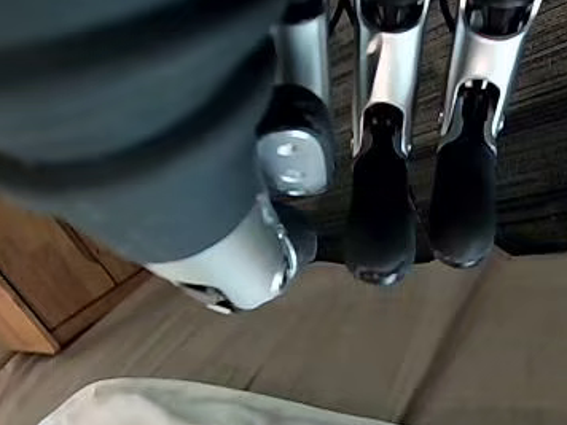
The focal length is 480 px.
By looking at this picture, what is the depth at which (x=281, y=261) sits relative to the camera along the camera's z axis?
103 mm

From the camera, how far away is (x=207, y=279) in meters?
0.092

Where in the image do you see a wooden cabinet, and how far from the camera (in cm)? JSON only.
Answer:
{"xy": [5, 260], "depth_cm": 108.2}

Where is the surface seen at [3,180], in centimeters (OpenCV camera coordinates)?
(-3.5, -0.4, 6.5)

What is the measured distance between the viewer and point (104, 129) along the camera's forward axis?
5.9cm

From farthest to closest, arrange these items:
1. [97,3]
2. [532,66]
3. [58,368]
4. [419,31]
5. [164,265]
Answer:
[58,368], [532,66], [419,31], [164,265], [97,3]

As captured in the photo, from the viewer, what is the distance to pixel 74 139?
0.060m

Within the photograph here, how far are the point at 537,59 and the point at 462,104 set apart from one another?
0.647 meters

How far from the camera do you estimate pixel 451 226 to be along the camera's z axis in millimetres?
123

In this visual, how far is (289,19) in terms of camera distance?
0.329 feet

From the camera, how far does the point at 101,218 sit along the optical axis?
71 millimetres

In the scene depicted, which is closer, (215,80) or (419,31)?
(215,80)

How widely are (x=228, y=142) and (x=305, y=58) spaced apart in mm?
48

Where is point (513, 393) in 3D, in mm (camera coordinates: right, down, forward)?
(198, 156, 389)

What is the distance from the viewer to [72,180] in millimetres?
65

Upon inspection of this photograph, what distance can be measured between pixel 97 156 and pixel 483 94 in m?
0.093

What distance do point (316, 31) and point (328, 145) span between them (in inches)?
0.96
